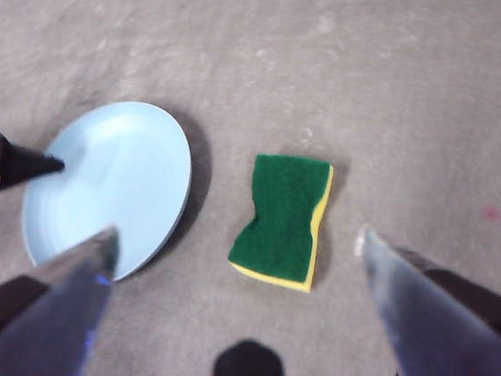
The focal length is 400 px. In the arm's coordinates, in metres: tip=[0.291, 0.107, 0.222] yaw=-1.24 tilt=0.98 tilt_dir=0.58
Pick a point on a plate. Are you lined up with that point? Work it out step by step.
Plate: at (119, 182)
Where the gripper would land if lowered straight down: (338, 337)
Gap right in the image: about -0.213 m
Gap up in the image: about 0.164 m
Image right, in the arm's axes = (cos(yaw), sin(yaw)) = (cos(-1.24), sin(-1.24)) = (0.325, -0.946)
Image up, in the arm's axes = (-sin(yaw), cos(yaw)) = (0.946, 0.325)
Move = gap right * image right + gap up * image up = -0.213 * (0.325, -0.946) + 0.164 * (0.946, 0.325) = (0.086, 0.255) m
New position = tip + move = (0.291, 0.107) + (0.086, 0.255) = (0.377, 0.362) m
Distance to move = sqrt(0.086^2 + 0.255^2) = 0.269 m
Lined up (within 0.02 m)? 0.269 >= 0.02, so no
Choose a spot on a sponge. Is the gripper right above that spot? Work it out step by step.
Sponge: at (281, 219)
Where the gripper would land if lowered straight down: (338, 337)
Gap right in the image: about -0.028 m
Gap up in the image: about 0.082 m
Image right, in the arm's axes = (cos(yaw), sin(yaw)) = (cos(-1.24), sin(-1.24)) = (0.325, -0.946)
Image up, in the arm's axes = (-sin(yaw), cos(yaw)) = (0.946, 0.325)
Move = gap right * image right + gap up * image up = -0.028 * (0.325, -0.946) + 0.082 * (0.946, 0.325) = (0.068, 0.053) m
New position = tip + move = (0.291, 0.107) + (0.068, 0.053) = (0.359, 0.160) m
Distance to move = sqrt(0.068^2 + 0.053^2) = 0.086 m
Lined up (within 0.02 m)? 0.086 >= 0.02, so no
